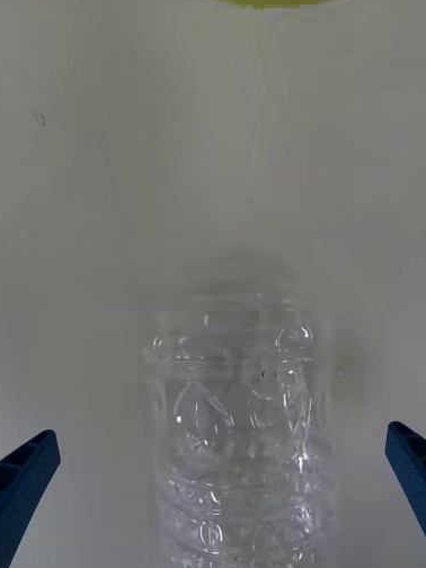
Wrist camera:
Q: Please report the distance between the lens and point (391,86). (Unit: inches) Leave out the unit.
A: 6.9
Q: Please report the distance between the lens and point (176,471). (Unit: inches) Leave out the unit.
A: 6.9
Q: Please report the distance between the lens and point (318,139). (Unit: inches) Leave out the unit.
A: 6.9
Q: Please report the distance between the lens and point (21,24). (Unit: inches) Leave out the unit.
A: 7.1
